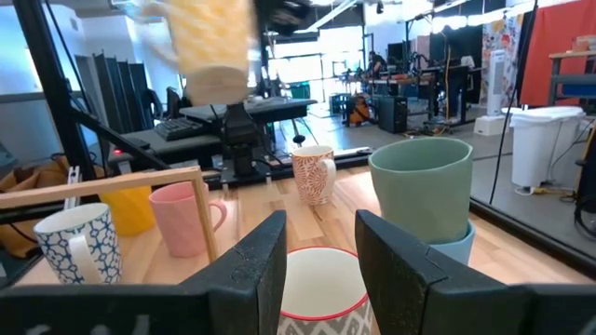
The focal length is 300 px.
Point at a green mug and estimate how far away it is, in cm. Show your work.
Position in the image: (426, 201)
Opposite edges: (375, 190), (469, 190)
Size in pixels = 469 − 375 = 94 px
Real size ≈ 7.9 cm
Depth = focal length × real size ÷ size in pixels = 300 × 7.9 ÷ 94 = 25.2 cm
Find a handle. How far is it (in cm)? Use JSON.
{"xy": [84, 261], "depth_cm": 36.2}
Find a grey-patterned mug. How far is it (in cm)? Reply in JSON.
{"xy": [75, 233], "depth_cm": 36.2}
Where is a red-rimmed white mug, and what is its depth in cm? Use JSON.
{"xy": [326, 302], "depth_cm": 20.1}
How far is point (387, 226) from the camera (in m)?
0.09
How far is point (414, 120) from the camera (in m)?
4.93
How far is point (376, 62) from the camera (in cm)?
513.7
